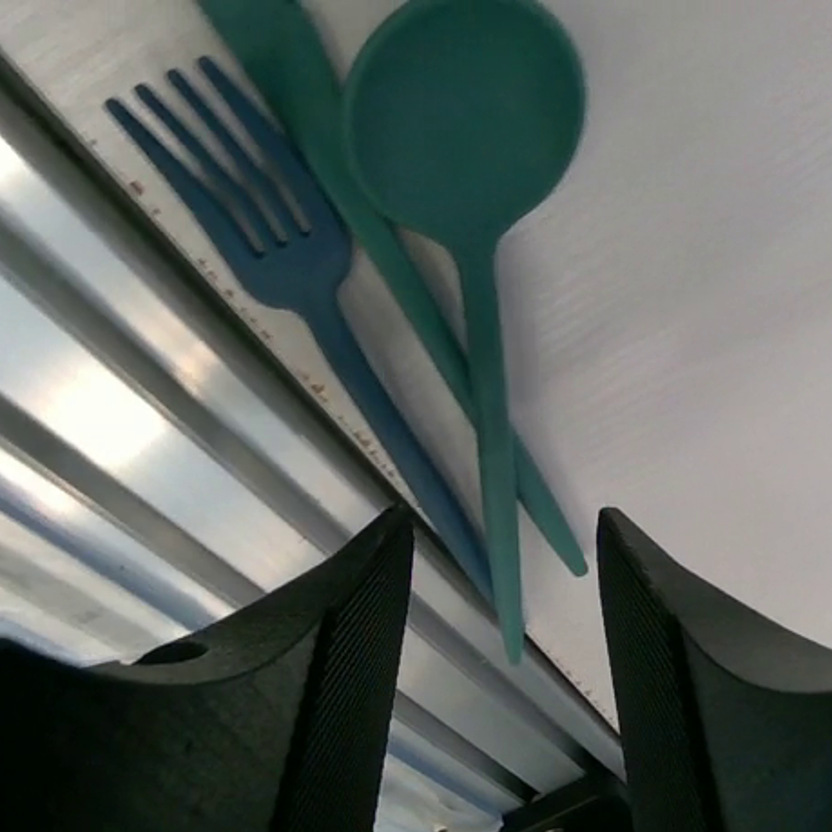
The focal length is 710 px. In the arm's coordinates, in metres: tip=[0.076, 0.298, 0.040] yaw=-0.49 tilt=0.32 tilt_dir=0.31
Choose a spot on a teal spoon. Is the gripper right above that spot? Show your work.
Teal spoon: pixel (464, 89)
Going straight down, the gripper lands at: (480, 454)
Offset right in the picture ~ -0.003 m
Offset up in the picture ~ 0.080 m
Picture right, in the arm's axes = (cos(yaw), sin(yaw)) = (cos(-0.49), sin(-0.49)) = (0.882, -0.471)
Picture up, in the arm's axes = (-sin(yaw), cos(yaw)) = (0.471, 0.882)
Move = offset right * picture right + offset up * picture up = -0.003 * (0.882, -0.471) + 0.080 * (0.471, 0.882) = (0.035, 0.072) m
Goal = tip + move = (0.076, 0.298) + (0.035, 0.072) = (0.111, 0.370) m
Distance to move = sqrt(0.035**2 + 0.072**2) = 0.080 m
Lined up (within 0.02 m)? 0.080 >= 0.02, so no
